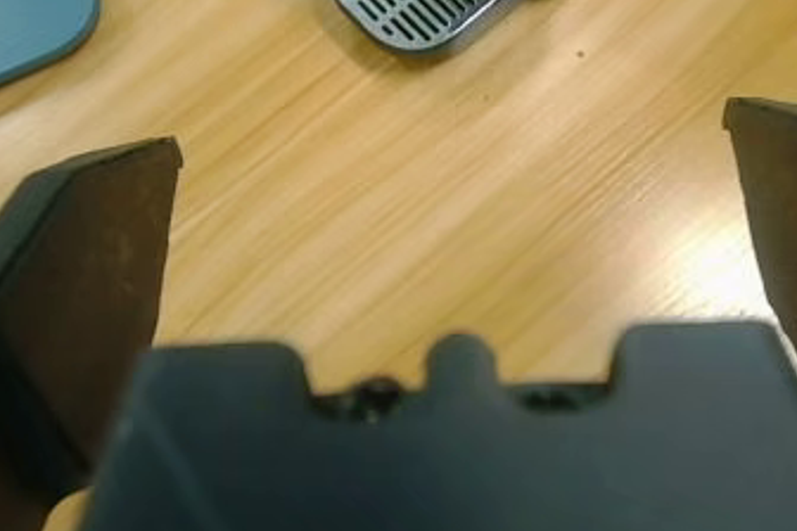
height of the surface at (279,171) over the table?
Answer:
0.0 cm.
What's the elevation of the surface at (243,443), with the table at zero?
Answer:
28.6 cm.
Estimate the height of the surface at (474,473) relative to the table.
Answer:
28.7 cm.
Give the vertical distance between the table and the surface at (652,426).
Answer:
28.5 cm.
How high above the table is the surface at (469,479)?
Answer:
28.8 cm.
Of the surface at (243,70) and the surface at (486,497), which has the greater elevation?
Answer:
The surface at (486,497).
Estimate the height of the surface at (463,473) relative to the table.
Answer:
28.7 cm.
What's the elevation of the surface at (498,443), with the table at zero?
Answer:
28.6 cm.
